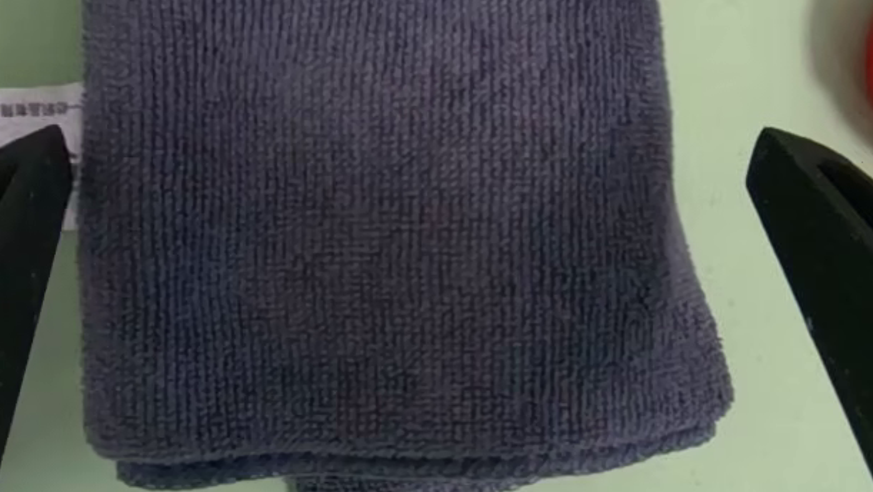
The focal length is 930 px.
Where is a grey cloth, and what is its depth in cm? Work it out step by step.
Location: (396, 315)
Edges: (82, 177), (670, 177)
Size in the image = 670 - 82 = 588 px
True size ≈ 8.5 cm
Distance from the camera = focal length · true size / size in the image = 930 · 8.5 / 588 = 13.4 cm
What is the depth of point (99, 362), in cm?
13.1
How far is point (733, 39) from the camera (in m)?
0.178
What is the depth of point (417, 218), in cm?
13.3
